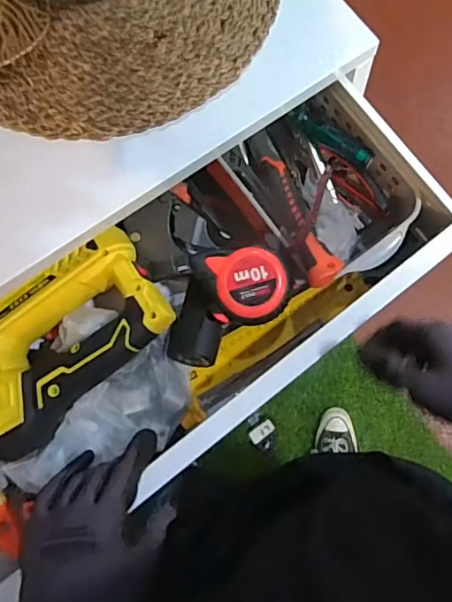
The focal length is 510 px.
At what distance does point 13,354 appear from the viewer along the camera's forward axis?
51.9 cm

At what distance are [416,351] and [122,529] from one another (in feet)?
0.85

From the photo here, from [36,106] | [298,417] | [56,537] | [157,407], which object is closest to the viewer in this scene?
[56,537]

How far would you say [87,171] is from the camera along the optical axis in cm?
46.4

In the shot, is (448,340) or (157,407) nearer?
(448,340)

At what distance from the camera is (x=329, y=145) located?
0.52m

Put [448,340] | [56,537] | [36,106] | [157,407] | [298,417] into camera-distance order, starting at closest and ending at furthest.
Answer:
[448,340], [56,537], [36,106], [157,407], [298,417]

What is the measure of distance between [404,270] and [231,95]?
0.23m

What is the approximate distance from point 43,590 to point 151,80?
408 mm

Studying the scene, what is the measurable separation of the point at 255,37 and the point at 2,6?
216mm

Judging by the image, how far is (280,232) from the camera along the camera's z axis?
19.63 inches

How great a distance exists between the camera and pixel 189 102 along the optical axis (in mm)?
452

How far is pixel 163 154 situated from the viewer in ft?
1.50

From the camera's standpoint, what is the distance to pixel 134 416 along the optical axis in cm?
52.2

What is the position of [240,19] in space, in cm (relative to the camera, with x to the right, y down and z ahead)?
(1.3, -27.3, 45.8)

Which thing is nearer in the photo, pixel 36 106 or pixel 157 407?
pixel 36 106

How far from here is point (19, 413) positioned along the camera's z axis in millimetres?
488

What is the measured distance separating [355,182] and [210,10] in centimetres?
24.0

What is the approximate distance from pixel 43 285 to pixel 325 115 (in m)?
0.34

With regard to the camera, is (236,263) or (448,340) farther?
(236,263)

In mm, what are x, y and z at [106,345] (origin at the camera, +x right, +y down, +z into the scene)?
(-103, 34, 488)

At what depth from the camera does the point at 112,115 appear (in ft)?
1.50

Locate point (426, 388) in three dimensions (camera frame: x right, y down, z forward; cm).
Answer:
(14.6, 6.2, 36.6)
